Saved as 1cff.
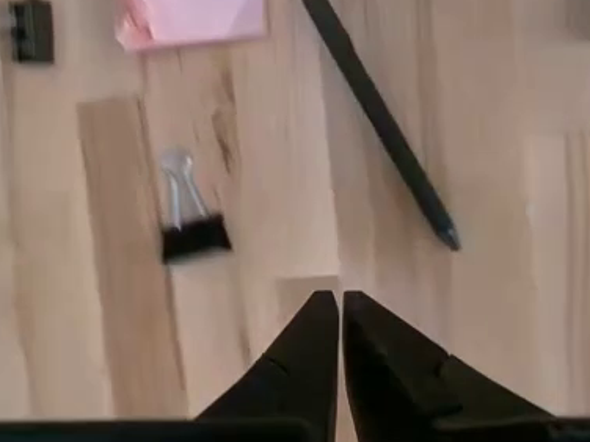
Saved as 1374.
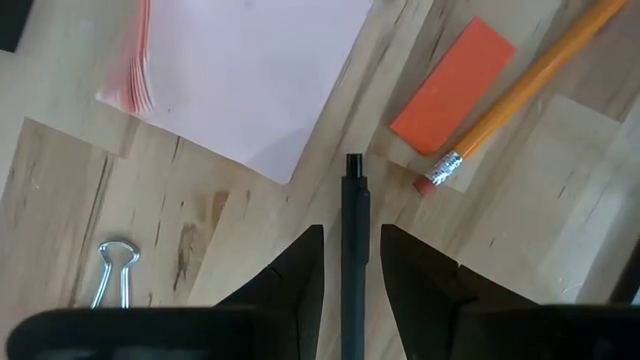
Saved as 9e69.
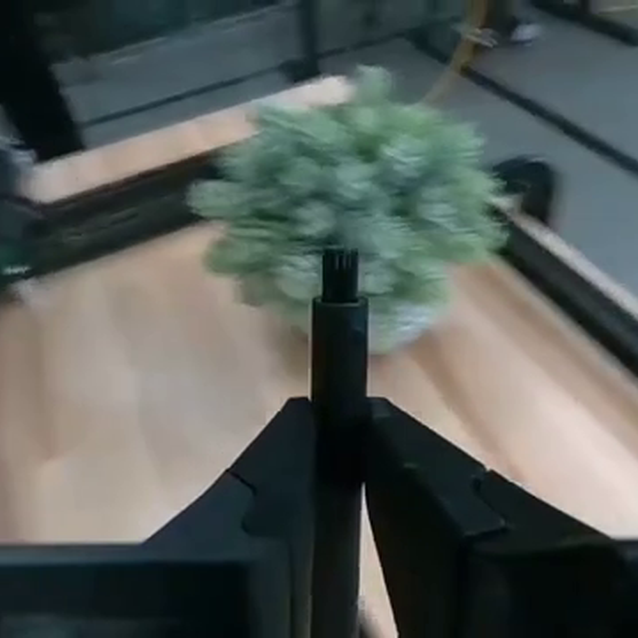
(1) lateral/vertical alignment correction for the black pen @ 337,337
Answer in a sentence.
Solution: Correction is 0.2 cm left and 1.8 cm up.
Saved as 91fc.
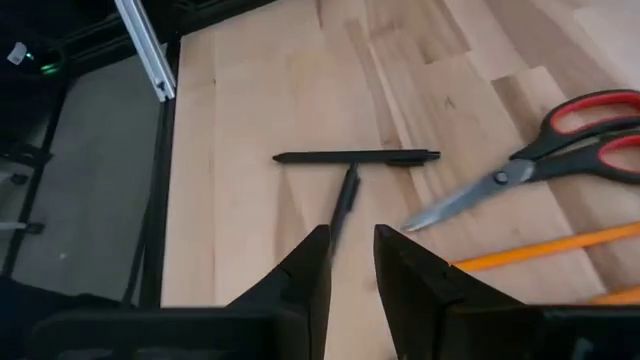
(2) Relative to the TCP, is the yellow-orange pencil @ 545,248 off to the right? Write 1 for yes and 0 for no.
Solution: 1
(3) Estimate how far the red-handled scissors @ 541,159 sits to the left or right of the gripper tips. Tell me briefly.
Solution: About 14.4 cm right, I think.
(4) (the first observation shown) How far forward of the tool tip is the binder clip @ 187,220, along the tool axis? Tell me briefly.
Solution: The binder clip @ 187,220: 14.9 cm.
